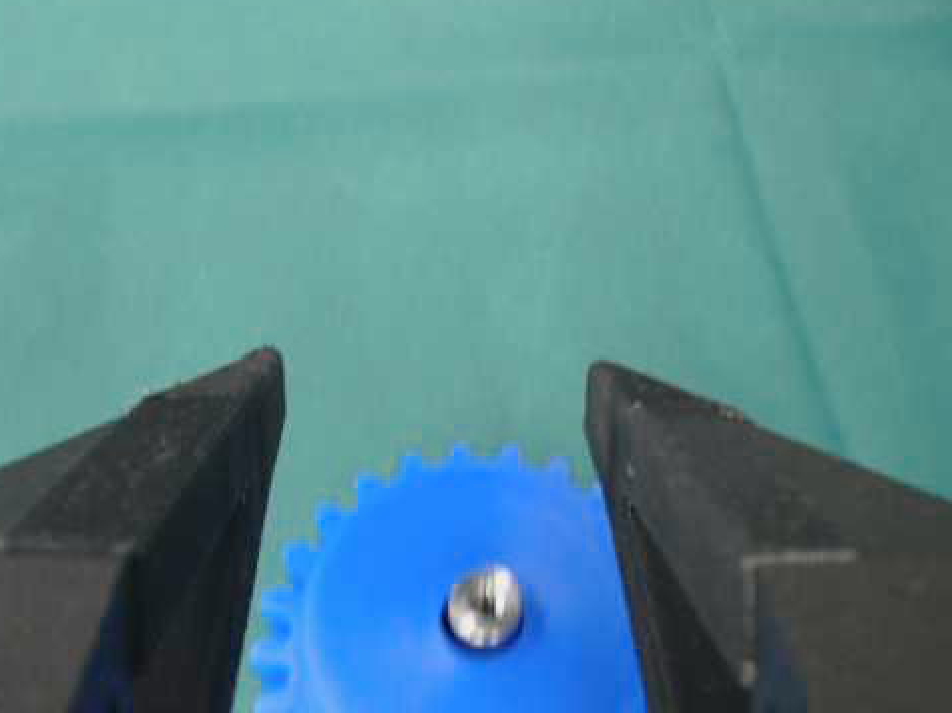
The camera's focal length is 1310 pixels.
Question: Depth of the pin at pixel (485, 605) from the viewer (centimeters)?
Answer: Approximately 21 cm.

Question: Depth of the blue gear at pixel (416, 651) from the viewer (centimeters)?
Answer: Approximately 21 cm.

